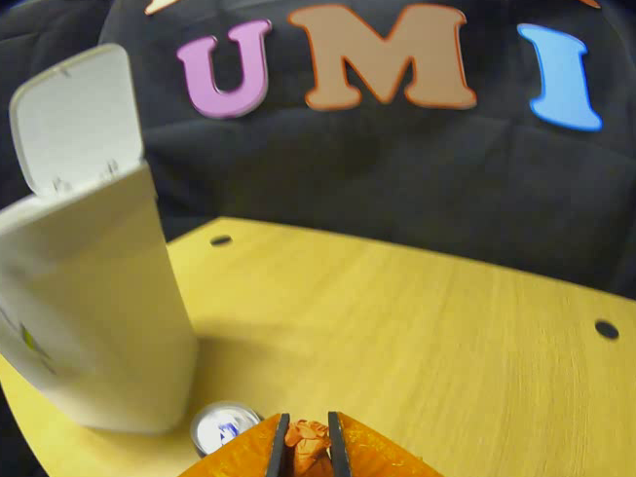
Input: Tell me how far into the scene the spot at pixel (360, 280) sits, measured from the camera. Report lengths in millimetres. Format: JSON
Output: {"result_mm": 571}
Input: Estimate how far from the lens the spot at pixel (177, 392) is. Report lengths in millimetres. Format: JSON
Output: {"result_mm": 283}
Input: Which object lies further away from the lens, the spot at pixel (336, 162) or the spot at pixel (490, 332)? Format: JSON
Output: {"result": "spot at pixel (336, 162)"}
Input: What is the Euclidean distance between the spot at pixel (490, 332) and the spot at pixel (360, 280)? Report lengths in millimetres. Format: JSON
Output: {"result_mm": 250}
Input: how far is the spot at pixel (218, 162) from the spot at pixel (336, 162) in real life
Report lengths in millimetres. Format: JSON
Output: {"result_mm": 341}
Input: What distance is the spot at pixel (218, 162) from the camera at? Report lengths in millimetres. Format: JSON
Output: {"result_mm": 865}
